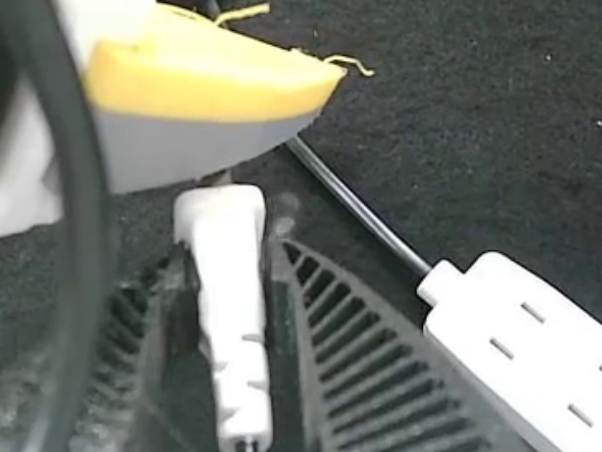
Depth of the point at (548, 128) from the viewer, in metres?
About 0.226 m
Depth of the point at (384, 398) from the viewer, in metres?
About 0.094 m
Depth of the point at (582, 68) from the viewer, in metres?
About 0.234 m
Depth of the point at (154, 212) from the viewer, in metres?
About 0.214 m
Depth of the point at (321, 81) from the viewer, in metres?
About 0.132 m
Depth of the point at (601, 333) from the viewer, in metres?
About 0.178 m
